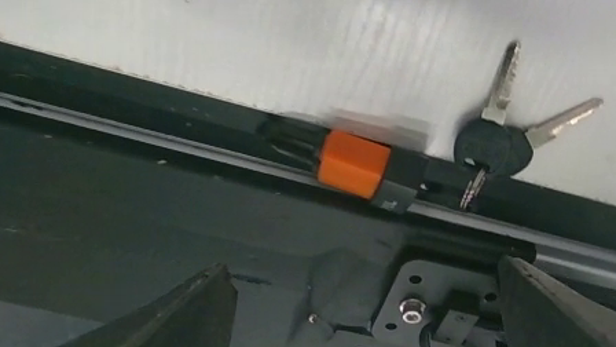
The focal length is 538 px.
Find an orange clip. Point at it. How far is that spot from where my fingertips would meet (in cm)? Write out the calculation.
Where the fingertips would meet: pixel (364, 266), depth ≈ 14.9 cm
Orange clip: pixel (354, 164), depth ≈ 21.4 cm
Ahead = object depth - fingertip depth = 21.4 - 14.9 = 6.5 cm
Right of the fingertips ≈ -0.5 cm
Down from the fingertips ≈ -3.3 cm
Total distance = √(ahead² + right² + down²) = √(6.5² + (-0.5)² + (-3.3)²) = 7.3 cm
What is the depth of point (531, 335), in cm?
11.6
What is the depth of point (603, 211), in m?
0.245
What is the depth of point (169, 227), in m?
0.259
